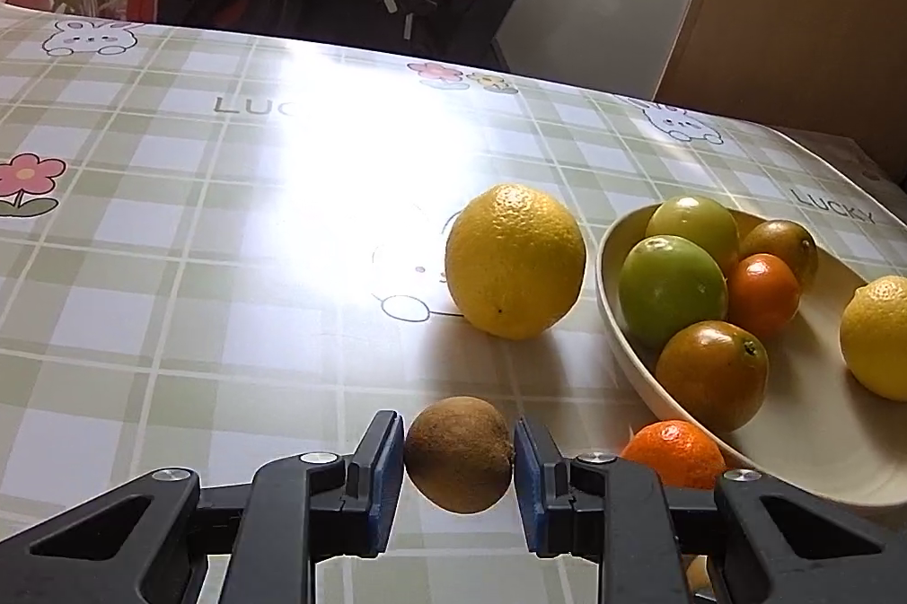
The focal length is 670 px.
1. Would the part of the tan plate at (x=854, y=447) survive a crop that discards the right half of the image?
No
2. Viewed from the camera, which direction does the brown fruit at (x=709, y=366) move if it trades places with the lemon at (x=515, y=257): right or left?
Left
3. If the brown fruit at (x=709, y=366) tows the lemon behind it, which way is the pair heading in the image, left or right?
Right
